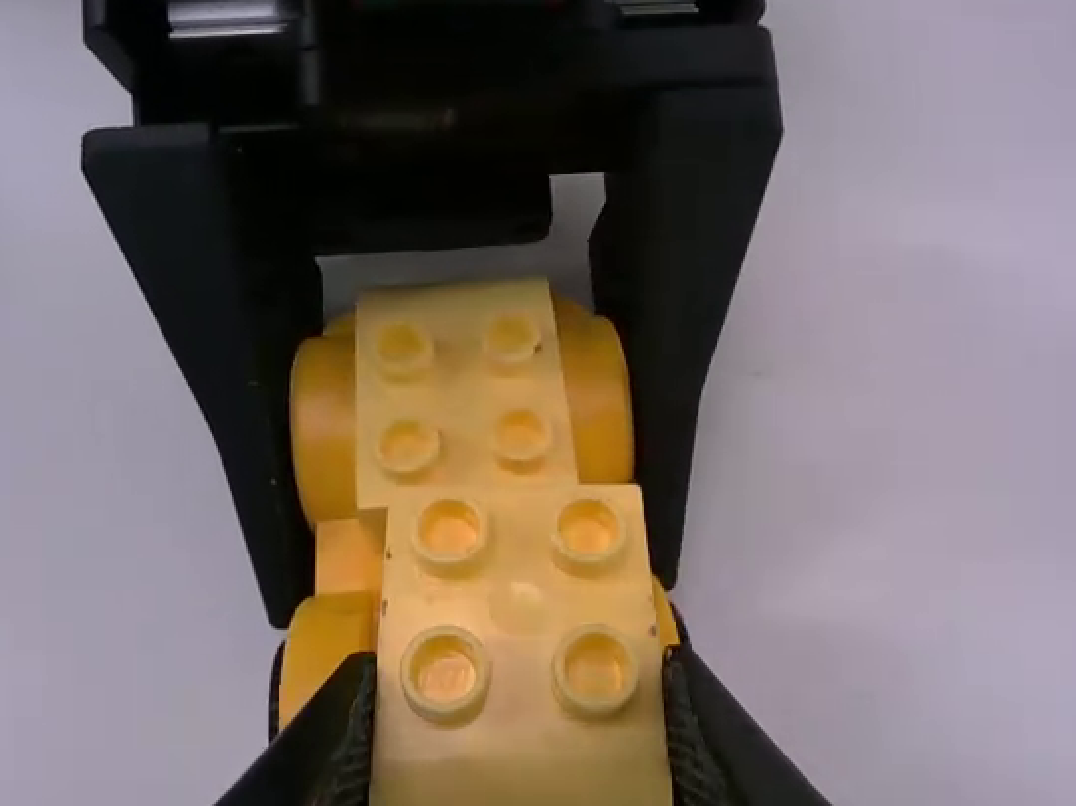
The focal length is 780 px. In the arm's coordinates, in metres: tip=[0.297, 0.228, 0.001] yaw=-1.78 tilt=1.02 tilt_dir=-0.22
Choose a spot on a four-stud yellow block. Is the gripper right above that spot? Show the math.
Four-stud yellow block: pixel (522, 700)
Spot straight below the gripper: (525, 694)
Offset right in the image ≈ 0.000 m
Offset up in the image ≈ -0.003 m
Image right, in the arm's axes = (cos(yaw), sin(yaw)) = (cos(-1.78), sin(-1.78)) = (-0.208, -0.978)
Image up, in the arm's axes = (-sin(yaw), cos(yaw)) = (0.978, -0.208)
Move = offset right × image right + offset up × image up = 0.000 × (-0.208, -0.978) + (-0.003) × (0.978, -0.208) = (-0.003, 0.001) m
Goal = tip + move = (0.297, 0.228) + (-0.003, 0.001) = (0.294, 0.229) m
Distance to move = √((-0.003)² + 0.001²) = 0.003 m
Lined up (within 0.02 m)? 0.003 < 0.02, so yes
